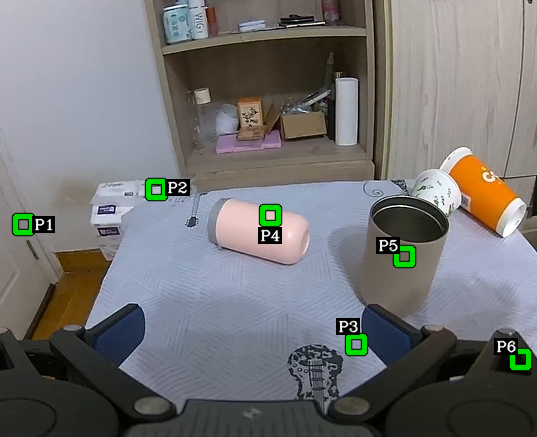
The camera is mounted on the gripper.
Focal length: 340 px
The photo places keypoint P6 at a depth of 68 mm.
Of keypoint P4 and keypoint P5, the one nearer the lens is keypoint P5.
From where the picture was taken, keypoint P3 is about 296 mm away.
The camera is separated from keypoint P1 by 1167 mm.
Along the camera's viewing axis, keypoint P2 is 999 mm out.
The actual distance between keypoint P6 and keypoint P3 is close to 242 mm.
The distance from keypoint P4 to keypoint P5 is 165 mm.
